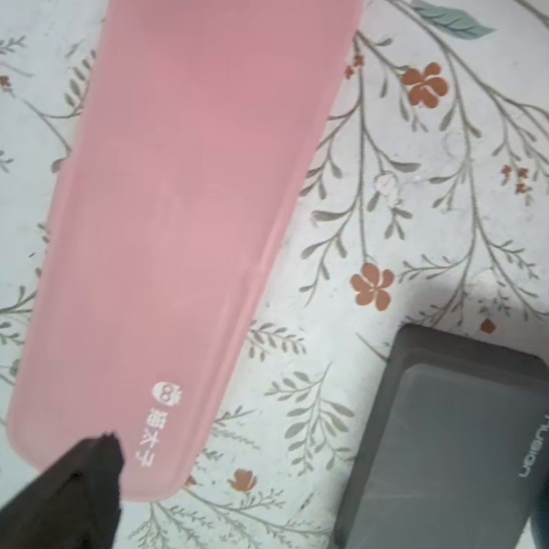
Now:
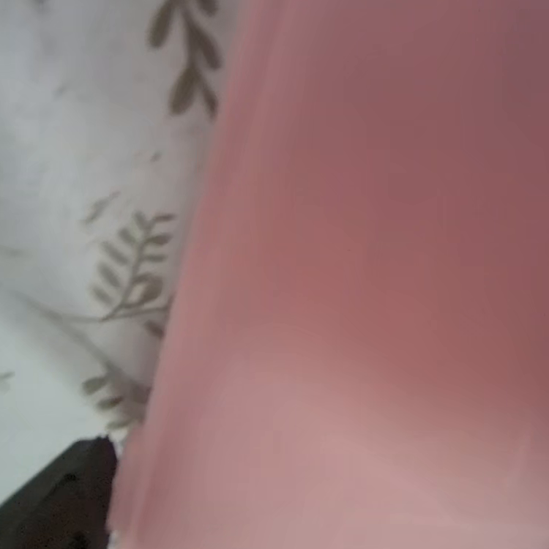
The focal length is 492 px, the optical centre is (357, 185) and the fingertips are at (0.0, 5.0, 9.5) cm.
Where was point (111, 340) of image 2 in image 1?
[71, 131]
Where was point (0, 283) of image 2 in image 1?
[18, 95]
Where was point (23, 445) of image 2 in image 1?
[8, 219]
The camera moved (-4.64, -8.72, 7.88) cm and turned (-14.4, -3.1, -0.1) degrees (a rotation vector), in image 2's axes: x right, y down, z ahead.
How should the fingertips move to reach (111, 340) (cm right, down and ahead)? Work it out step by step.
Match in image 1: (71, 131)
Lens distortion: small
With the camera's turn undone = (71, 131) rotated by (14.4, 3.1, 0.1) degrees = (90, 3)
Parallax in y = 3 − 340 = -337 px
Pixels from centre = 3 − 185 = -182 px
Depth = (focal length × move down − pixels from centre × move ahead) ÷ parallax = (492 × (-8.72) − (-182) × 7.88) ÷ (-337) = (-4290.24 − (-1434.16)) ÷ (-337) = -2856.08 ÷ (-337) = 8.5 cm
Right of the camera ≈ -4.2 cm
Down from the camera ≈ 2.5 cm
From the fingertips = (right, down, depth) − fingertips = (-4.2, 2.5, 8.5) − (0.0, 5.0, 9.5) = (-4.2, -2.5, -1.0) cm
Would the fingertips close on that exact spot? no
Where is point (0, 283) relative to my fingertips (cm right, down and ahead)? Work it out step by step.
Match in image 1: (18, 95)
Lens distortion: small
With the camera's turn undone = (18, 95) rotated by (14.4, 3.1, 0.1) degrees = (31, -37)
Parallax in y = -37 − 283 = -320 px
Pixels from centre = -37 − 185 = -222 px
Depth = (focal length × move down − pixels from centre × move ahead) ÷ parallax = (492 × (-8.72) − (-222) × 7.88) ÷ (-320) = (-4290.24 − (-1749.36)) ÷ (-320) = -2540.88 ÷ (-320) = 7.9 cm
Right of the camera = (x − centre x) × depth ÷ focal length = (0 − 357) × 7.9 ÷ 492 = -5.7 cm
Down from the camera = (y − centre y) × depth ÷ focal length = (283 − 185) × 7.9 ÷ 492 = 1.6 cm
From the fingertips = (right, down, depth) − fingertips = (-5.7, 1.6, 7.9) − (0.0, 5.0, 9.5) = (-5.7, -3.4, -1.6) cm
Would the fingertips close on that exact spot? no
